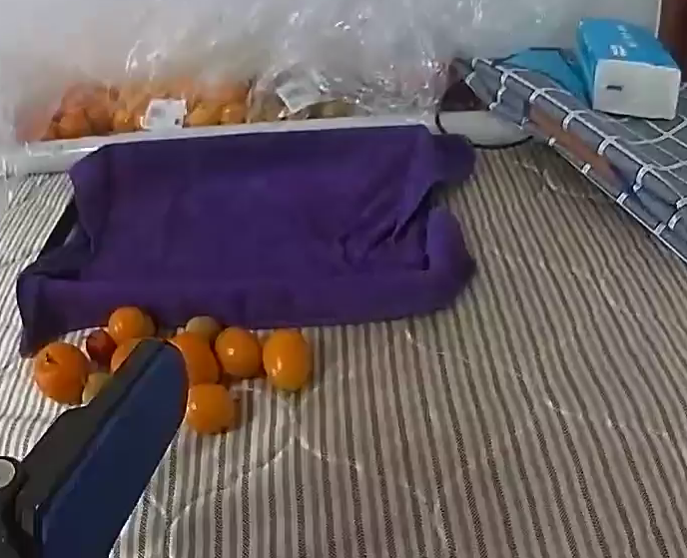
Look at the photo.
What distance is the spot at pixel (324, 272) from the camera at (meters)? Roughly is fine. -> 0.47 m
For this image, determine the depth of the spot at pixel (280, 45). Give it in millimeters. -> 640 mm
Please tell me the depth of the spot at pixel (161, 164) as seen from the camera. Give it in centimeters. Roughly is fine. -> 58 cm
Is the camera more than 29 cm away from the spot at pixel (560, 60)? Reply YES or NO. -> YES
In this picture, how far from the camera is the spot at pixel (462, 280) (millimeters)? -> 440 mm
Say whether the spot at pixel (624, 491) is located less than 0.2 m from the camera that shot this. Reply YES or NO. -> NO
